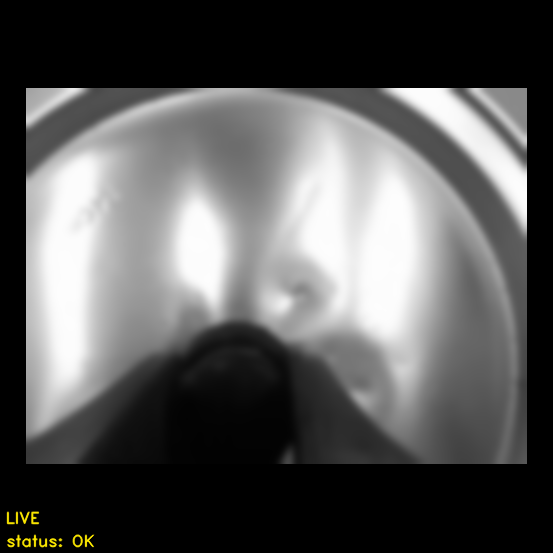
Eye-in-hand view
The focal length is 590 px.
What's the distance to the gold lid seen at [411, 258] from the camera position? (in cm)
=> 14 centimetres
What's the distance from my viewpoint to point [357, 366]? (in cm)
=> 14 centimetres
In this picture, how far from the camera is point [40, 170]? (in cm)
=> 14 centimetres
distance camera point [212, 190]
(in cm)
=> 14 centimetres
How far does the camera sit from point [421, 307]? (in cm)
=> 14 centimetres
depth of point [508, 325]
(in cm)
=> 14 centimetres
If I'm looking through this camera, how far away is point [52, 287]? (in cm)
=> 14 centimetres
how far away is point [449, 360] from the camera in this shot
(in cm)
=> 14 centimetres
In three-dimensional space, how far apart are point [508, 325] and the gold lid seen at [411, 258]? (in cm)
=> 3 centimetres
